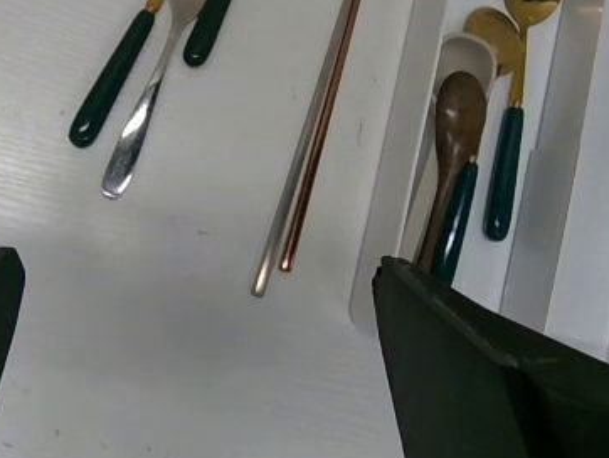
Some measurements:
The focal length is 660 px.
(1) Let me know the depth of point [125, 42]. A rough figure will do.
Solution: 14 inches.
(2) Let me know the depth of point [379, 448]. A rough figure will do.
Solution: 16 inches.
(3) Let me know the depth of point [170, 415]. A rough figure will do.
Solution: 15 inches.
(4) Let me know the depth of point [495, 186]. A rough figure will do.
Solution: 17 inches.
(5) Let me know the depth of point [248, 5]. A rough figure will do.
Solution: 15 inches.
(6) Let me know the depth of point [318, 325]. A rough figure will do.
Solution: 16 inches.
